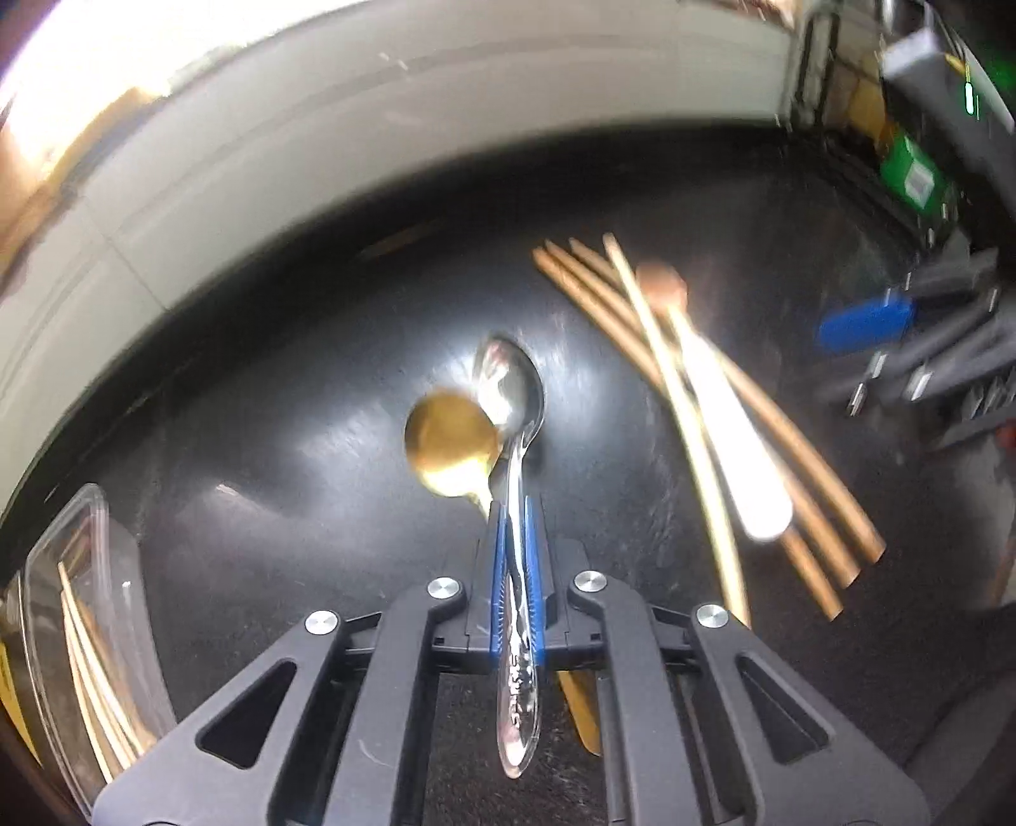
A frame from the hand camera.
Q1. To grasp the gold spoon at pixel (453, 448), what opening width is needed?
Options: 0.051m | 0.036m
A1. 0.036m

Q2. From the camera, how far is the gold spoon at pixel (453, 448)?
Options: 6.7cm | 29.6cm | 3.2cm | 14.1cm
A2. 14.1cm

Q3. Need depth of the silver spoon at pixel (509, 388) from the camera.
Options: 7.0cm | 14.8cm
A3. 14.8cm

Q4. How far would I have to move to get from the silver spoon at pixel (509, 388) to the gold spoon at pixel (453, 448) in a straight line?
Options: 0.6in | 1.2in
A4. 1.2in

